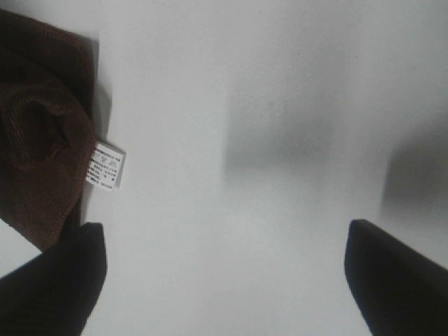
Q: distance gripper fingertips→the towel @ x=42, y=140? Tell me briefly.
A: Close to 15.1 cm.
